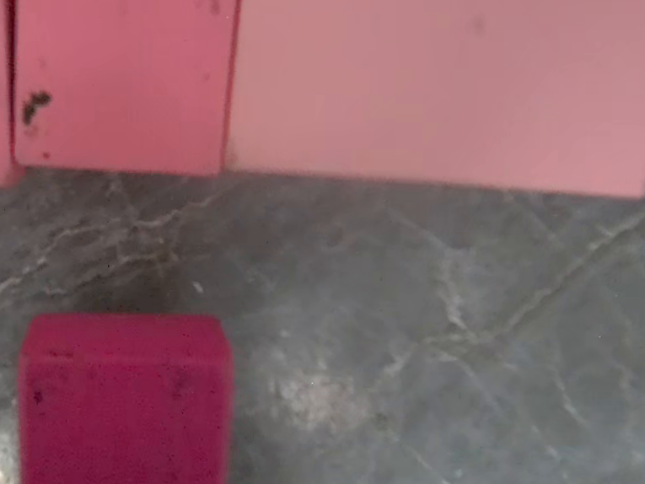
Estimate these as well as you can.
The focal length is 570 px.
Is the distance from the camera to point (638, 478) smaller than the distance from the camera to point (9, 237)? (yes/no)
No

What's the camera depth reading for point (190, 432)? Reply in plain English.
Its depth is about 74 millimetres.

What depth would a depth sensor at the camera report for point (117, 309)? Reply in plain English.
Roughly 91 millimetres.

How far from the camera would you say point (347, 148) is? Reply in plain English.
The camera is 83 millimetres from point (347, 148).

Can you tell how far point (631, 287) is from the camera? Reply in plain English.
It's 121 millimetres away.

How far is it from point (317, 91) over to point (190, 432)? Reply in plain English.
I get 46 millimetres.

